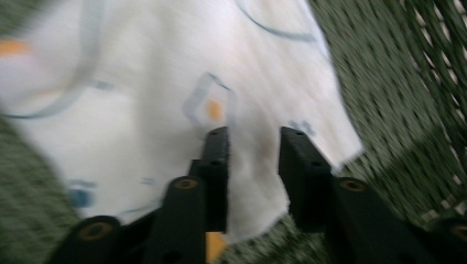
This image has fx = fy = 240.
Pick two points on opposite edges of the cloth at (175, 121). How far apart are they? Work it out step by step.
True span ≈ 17.9 cm
Edges: (10, 121), (348, 121)
Span in pixels = 348 - 10 = 338 px
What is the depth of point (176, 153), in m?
0.12
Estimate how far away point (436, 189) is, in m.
0.17
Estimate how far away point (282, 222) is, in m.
0.15
